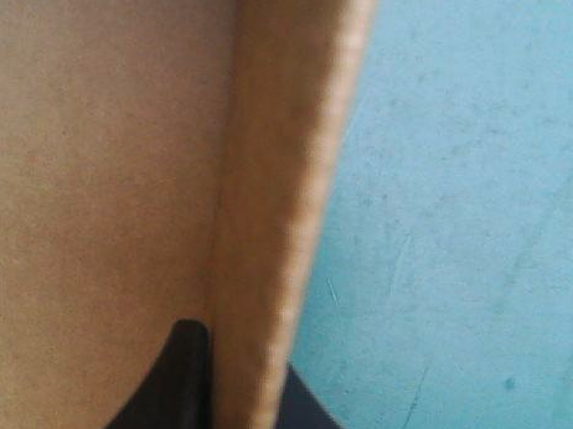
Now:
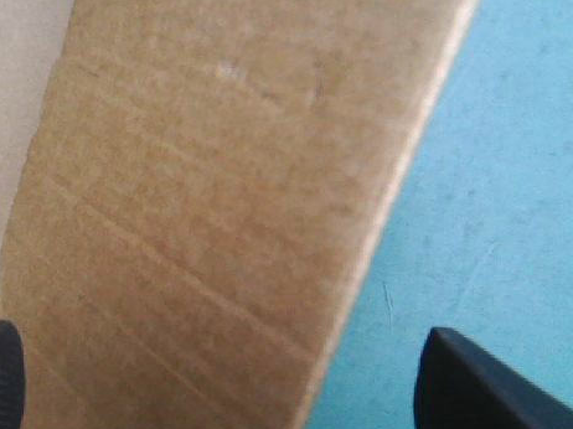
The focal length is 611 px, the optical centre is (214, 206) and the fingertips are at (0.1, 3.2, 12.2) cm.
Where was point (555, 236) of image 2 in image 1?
[459, 223]
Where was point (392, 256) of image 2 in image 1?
[330, 256]
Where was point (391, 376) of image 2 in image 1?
[345, 358]
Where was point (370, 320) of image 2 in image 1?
[320, 313]
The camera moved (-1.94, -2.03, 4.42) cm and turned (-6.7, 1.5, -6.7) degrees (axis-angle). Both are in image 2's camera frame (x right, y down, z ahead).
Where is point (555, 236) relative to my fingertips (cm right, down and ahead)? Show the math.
In image 1: (459, 223)
Lens distortion: small
With the camera's turn undone = (459, 223) rotated by (6.7, -1.5, 6.7) degrees = (441, 179)
Parallax in x = 441 - 555 = -114 px
Pixels from centre = 441 - 214 = 227 px
Depth = (focal length · move right - pixels from centre · move ahead) / parallax = (611 · (-1.94) - 227 · 4.42) / (-114) = (-1185.34 - 1003.34) / (-114) = -2188.68 / (-114) = 19.2 cm
Right of the camera = (x - centre x) · depth / focal length = (555 - 214) · 19.2 / 611 = 10.7 cm
Down from the camera = (y - centre y) · depth / focal length = (236 - 206) · 19.2 / 611 = 0.9 cm
From the fingertips = (right, down, depth) - fingertips = (10.7, 0.9, 19.2) - (0.1, 3.2, 12.2) = (10.6, -2.3, 7.0) cm
Is that point where the fingertips would close? no
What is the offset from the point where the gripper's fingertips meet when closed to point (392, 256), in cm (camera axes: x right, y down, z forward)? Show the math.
In image 1: (330, 256)
Lens distortion: small
With the camera's turn undone = (330, 256) rotated by (6.7, -1.5, 6.7) degrees = (311, 197)
Parallax in x = 311 - 392 = -81 px
Pixels from centre = 311 - 214 = 97 px
Depth = (focal length · move right - pixels from centre · move ahead) / parallax = (611 · (-1.94) - 97 · 4.42) / (-81) = (-1185.34 - 428.74) / (-81) = -1614.08 / (-81) = 19.9 cm
Right of the camera = (x - centre x) · depth / focal length = (392 - 214) · 19.9 / 611 = 5.8 cm
Down from the camera = (y - centre y) · depth / focal length = (256 - 206) · 19.9 / 611 = 1.6 cm
From the fingertips = (right, down, depth) - fingertips = (5.8, 1.6, 19.9) - (0.1, 3.2, 12.2) = (5.7, -1.6, 7.7) cm
Is that point where the fingertips would close? no
